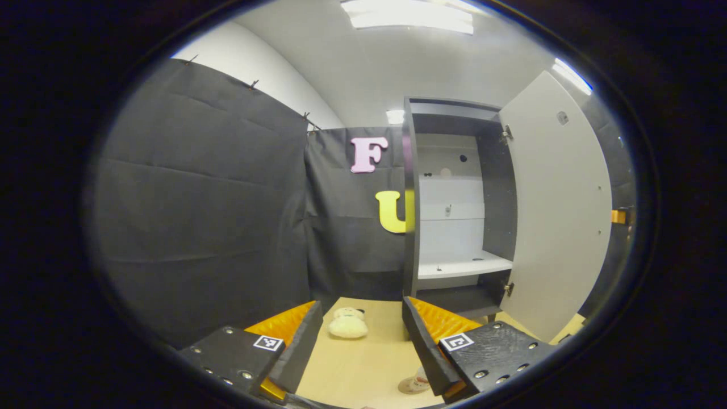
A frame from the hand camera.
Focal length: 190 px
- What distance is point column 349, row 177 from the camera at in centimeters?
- 125.7 cm
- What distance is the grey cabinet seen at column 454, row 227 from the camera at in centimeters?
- 71.6 cm
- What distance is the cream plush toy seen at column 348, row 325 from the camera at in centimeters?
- 51.3 cm
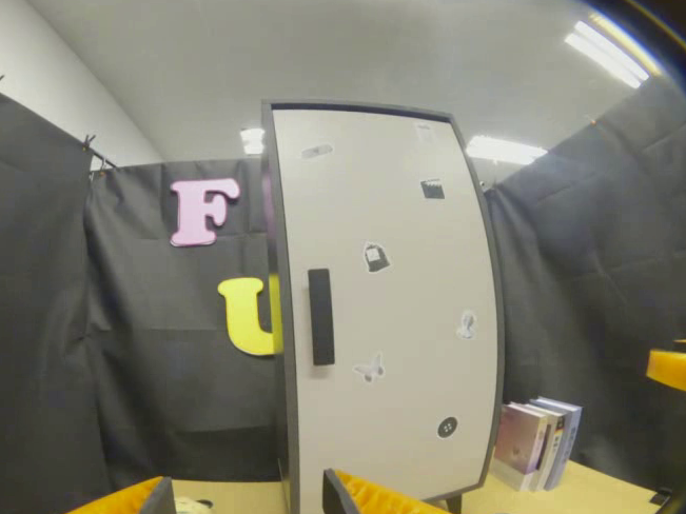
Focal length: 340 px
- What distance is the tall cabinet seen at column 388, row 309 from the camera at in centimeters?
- 51.2 cm
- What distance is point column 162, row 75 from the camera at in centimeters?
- 195.5 cm
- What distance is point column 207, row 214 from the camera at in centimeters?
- 126.8 cm
